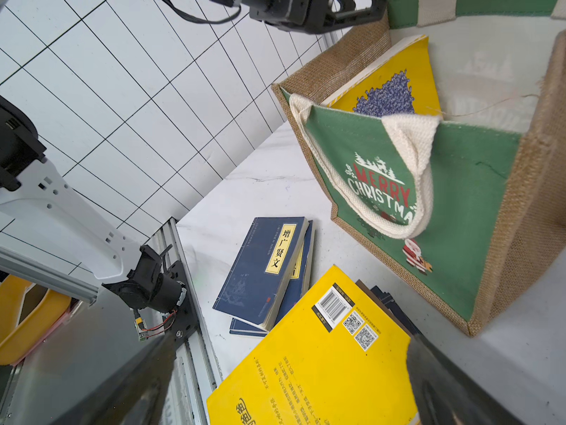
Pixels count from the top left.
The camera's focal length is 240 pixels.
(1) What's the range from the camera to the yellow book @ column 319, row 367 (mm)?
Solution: About 229 mm from the camera.
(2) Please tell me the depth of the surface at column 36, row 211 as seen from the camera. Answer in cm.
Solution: It's roughly 29.7 cm from the lens.
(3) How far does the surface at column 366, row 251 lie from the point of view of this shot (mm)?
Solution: It's roughly 374 mm from the lens.
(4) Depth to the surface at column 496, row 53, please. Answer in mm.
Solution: About 232 mm.
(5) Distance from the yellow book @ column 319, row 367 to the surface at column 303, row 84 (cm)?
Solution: I'd say 28.3 cm.
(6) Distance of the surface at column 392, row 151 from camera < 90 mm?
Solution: No.
